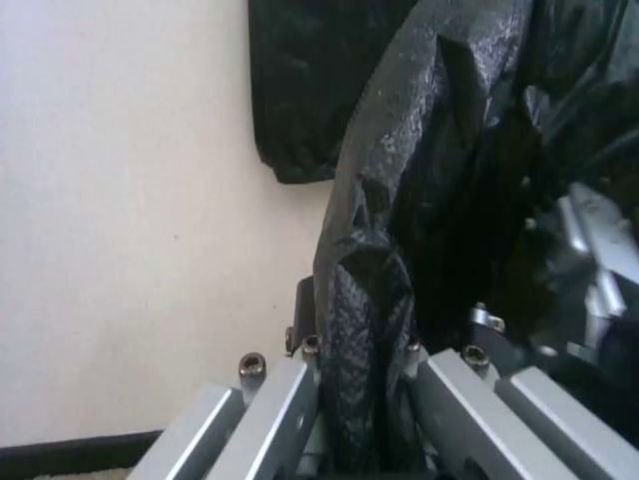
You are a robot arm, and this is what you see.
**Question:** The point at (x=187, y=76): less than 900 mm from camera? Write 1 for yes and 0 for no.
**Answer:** 1

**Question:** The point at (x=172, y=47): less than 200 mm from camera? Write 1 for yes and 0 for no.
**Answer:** 0

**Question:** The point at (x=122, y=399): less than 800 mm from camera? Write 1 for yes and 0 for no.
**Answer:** 1

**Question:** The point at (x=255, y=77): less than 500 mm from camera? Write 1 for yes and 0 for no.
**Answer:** 1

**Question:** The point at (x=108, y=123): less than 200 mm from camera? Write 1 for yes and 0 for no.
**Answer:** 0

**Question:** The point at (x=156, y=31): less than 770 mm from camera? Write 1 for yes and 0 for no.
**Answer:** 1

